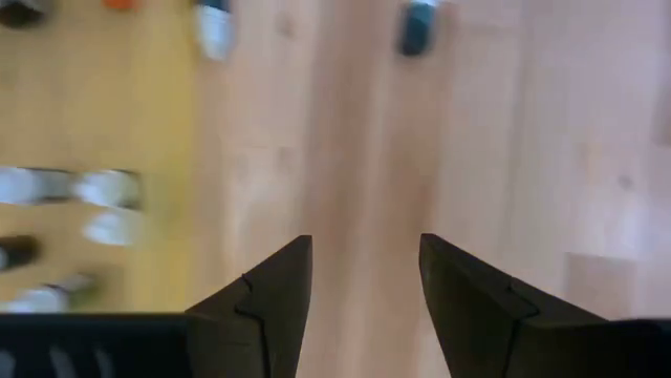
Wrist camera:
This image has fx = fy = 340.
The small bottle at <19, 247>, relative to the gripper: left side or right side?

left

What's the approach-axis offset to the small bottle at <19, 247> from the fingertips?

6.5 cm

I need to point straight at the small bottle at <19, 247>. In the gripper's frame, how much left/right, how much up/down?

left: 18.4 cm; down: 3.5 cm

